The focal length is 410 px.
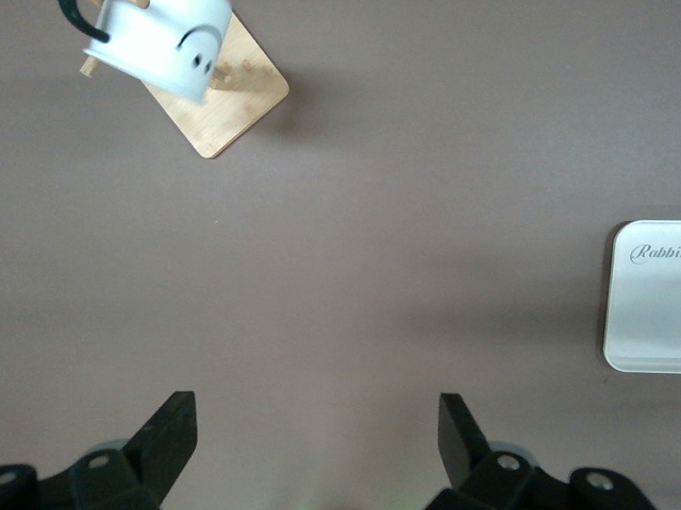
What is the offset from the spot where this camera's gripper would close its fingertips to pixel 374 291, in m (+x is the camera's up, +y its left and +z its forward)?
(0.015, -0.055, 0.447)

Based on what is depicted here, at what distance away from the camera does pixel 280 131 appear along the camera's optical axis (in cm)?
58.5

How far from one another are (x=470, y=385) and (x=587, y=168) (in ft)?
1.161

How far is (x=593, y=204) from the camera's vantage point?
574mm

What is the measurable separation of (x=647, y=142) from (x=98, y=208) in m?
0.792

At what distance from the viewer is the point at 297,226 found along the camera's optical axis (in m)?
0.604

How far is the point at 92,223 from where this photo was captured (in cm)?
62.1

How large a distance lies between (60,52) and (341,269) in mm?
511

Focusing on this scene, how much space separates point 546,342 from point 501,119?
1.081 ft

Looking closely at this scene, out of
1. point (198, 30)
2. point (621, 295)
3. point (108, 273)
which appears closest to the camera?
point (198, 30)

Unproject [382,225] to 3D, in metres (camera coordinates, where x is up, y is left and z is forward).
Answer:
(0.049, -0.056, 0.596)

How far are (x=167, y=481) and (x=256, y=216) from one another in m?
0.502

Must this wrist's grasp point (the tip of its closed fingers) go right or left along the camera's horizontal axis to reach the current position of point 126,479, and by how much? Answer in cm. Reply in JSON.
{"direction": "left", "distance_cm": 4.1}

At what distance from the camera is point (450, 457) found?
136 mm

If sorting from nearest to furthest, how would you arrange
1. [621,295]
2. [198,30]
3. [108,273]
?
[198,30], [621,295], [108,273]

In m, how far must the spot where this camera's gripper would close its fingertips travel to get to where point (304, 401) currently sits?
0.506

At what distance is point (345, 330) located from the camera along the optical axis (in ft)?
2.041

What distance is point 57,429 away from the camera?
67.5cm

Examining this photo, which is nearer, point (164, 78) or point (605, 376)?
point (164, 78)

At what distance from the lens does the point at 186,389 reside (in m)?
0.651

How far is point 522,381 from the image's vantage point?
61.8cm

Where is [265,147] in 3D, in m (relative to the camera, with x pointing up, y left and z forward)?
(0.161, 0.112, 0.590)

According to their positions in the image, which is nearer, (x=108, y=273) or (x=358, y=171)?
(x=358, y=171)

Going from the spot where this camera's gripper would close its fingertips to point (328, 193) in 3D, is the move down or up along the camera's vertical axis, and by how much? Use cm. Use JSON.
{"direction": "up", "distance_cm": 15.7}

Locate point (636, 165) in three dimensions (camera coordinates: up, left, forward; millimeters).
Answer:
(130, -404, 563)

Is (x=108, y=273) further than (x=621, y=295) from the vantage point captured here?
Yes

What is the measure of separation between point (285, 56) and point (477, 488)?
0.592 m
